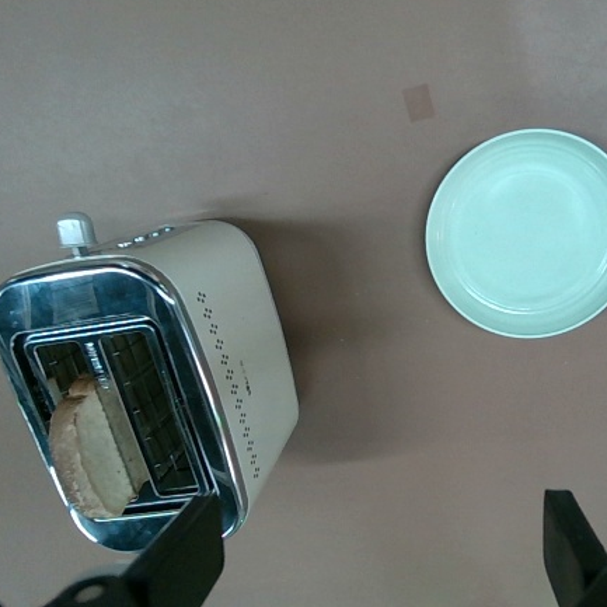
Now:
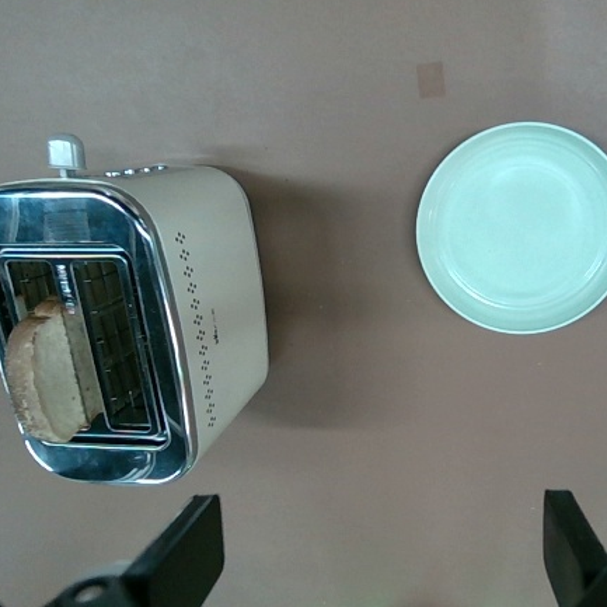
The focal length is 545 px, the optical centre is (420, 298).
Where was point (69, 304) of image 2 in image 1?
[102, 380]
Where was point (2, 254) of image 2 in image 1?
[29, 341]
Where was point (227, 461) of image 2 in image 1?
[270, 507]
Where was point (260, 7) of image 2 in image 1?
[241, 58]
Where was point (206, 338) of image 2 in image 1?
[240, 391]
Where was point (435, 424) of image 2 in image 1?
[471, 437]
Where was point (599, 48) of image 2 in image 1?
[578, 47]
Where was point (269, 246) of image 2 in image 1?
[283, 288]
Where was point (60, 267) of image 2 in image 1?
[89, 344]
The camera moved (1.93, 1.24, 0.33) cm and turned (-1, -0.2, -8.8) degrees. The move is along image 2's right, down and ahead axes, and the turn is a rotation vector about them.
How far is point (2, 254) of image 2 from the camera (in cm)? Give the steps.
Same point in image 1: (29, 341)
Lens distortion: too large to triangulate
Depth by eye ~ 39.2 cm
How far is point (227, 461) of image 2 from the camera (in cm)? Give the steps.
Same point in image 1: (270, 507)
Lens distortion: small
Corrected for the turn = (270, 507) rotated by (1, 0.2, 8.8) degrees = (244, 471)
Shift in x = 244 - 227 = 17 px
Pixels from centre = 244 - 420 = -176 px
Depth = (focal length * move right - pixels from centre * move ahead) / shift = (545 * 1.93 - (-176) * 0.33) / 17 = (1051.85 - (-58.08)) / 17 = 1109.93 / 17 = 65.3 cm
